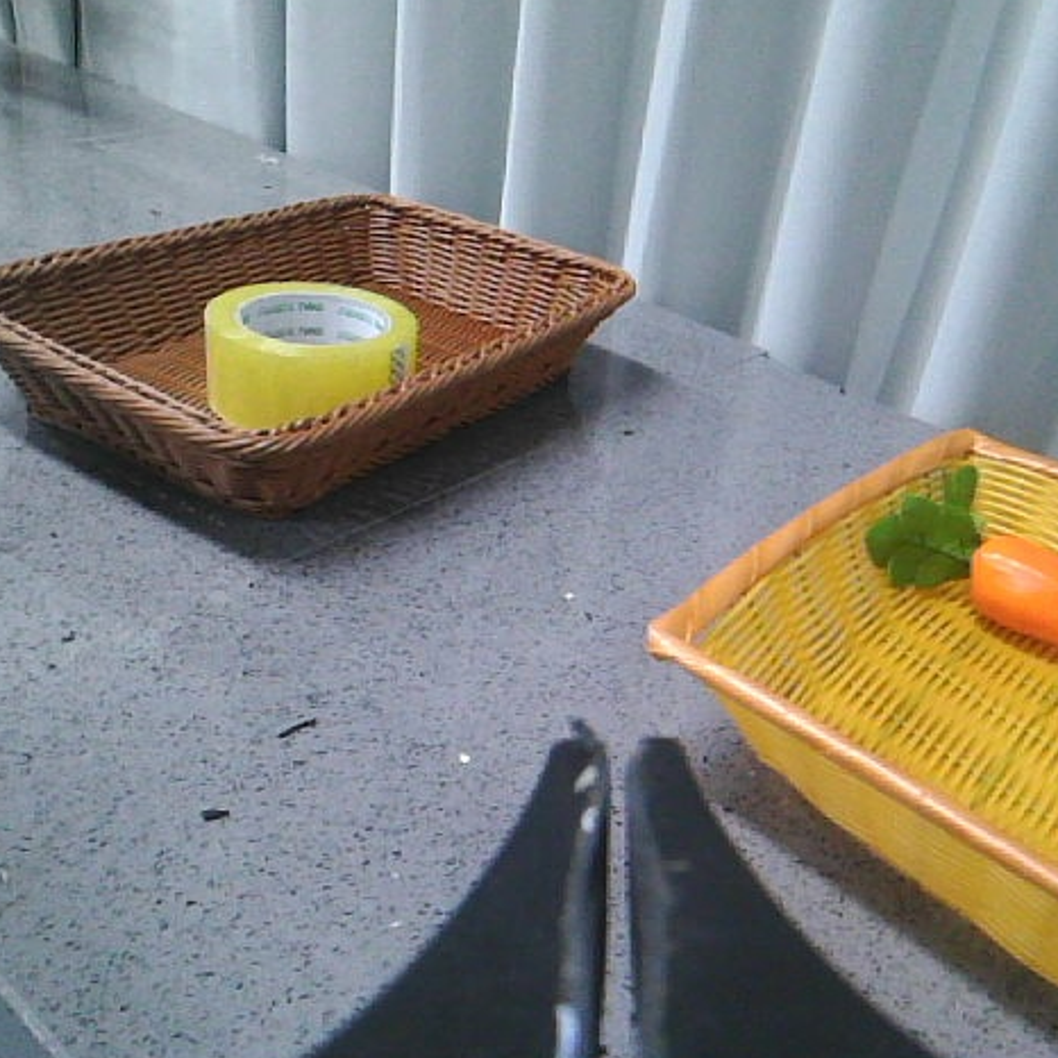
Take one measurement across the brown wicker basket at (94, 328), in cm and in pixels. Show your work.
True size: about 33.9 cm
Edge pixels: (30, 410), (631, 291)
Apparent size = sqrt((631 - 30)^2 + (410 - 291)^2) = 613 px
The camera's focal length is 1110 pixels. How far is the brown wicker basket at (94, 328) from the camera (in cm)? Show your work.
Depth = focal length * true size / apparent size = 1110 * 33.9 / 613 = 61.4 cm
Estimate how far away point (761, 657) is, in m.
0.437
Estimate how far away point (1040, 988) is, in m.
0.366
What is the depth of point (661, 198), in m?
0.852
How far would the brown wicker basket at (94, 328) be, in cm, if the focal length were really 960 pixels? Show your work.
Depth = focal length * true size / apparent size = 960 * 33.9 / 613 = 53.1 cm
